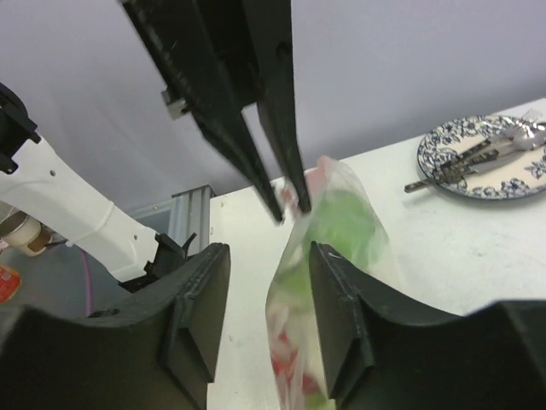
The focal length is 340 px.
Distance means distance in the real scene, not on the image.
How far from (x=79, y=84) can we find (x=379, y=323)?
64.7 centimetres

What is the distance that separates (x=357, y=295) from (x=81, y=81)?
0.627 metres

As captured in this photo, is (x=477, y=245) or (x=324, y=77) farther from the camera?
(x=324, y=77)

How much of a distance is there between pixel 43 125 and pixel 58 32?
0.183 metres

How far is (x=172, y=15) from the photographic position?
0.122m

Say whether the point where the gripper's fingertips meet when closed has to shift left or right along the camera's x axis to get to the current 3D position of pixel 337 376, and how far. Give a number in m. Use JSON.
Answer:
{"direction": "right", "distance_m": 0.022}

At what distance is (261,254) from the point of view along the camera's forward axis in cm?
58.3

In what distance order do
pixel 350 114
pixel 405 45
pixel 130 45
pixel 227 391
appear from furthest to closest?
pixel 350 114
pixel 405 45
pixel 130 45
pixel 227 391

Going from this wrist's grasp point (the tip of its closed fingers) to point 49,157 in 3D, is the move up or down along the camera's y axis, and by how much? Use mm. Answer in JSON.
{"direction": "up", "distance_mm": 67}

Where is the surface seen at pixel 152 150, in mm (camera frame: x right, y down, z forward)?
(-239, -106, 673)

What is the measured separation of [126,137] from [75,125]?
9.0cm

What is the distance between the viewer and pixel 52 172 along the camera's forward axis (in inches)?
13.78

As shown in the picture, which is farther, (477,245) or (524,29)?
(524,29)

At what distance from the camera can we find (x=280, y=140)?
0.158 metres

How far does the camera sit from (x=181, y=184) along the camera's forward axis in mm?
743

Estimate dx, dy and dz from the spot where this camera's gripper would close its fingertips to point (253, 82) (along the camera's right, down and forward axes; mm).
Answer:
(-5, -73, 2)

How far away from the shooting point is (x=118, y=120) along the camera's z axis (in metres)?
0.617

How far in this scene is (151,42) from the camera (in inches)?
4.97

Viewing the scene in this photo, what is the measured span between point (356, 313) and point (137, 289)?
42.8cm

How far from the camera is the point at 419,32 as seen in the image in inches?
22.44

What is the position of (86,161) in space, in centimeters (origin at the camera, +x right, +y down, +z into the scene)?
(-37.2, -8.6, 67.2)

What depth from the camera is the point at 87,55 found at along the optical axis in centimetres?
53.2

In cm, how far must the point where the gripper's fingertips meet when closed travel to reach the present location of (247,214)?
50.9

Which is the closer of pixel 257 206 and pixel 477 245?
pixel 477 245

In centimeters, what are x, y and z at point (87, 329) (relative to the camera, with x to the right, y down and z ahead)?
(-2.4, 1.6, 4.3)

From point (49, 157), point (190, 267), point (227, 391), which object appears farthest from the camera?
point (227, 391)

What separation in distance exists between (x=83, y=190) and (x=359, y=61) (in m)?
0.490
